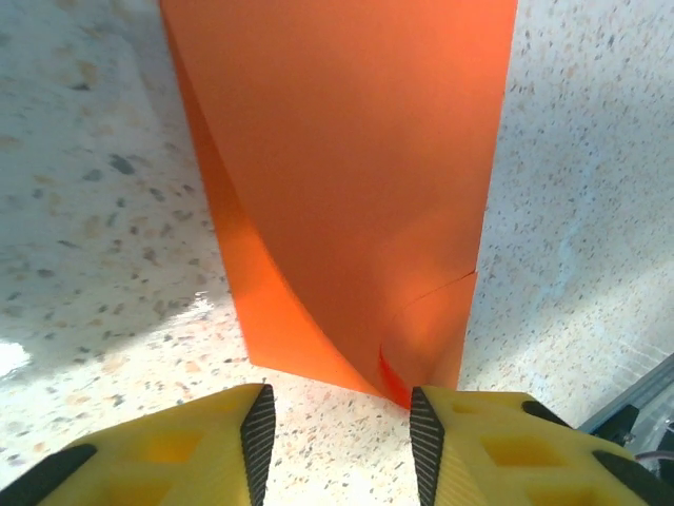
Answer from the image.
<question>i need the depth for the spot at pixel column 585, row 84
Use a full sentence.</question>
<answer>The distance from the camera to the spot at pixel column 585, row 84 comes out to 16.8 cm.</answer>
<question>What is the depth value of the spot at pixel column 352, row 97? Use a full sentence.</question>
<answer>Measured from the camera, the spot at pixel column 352, row 97 is 11.0 cm away.</answer>
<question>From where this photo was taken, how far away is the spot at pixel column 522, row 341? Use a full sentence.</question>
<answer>Relative to the camera, the spot at pixel column 522, row 341 sits at a depth of 22.6 cm.</answer>
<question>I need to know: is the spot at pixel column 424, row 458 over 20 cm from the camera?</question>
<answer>No.</answer>
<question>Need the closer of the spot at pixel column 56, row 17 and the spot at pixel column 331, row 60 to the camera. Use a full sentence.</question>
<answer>The nearer to the camera, of the spot at pixel column 56, row 17 and the spot at pixel column 331, row 60, is the spot at pixel column 56, row 17.</answer>
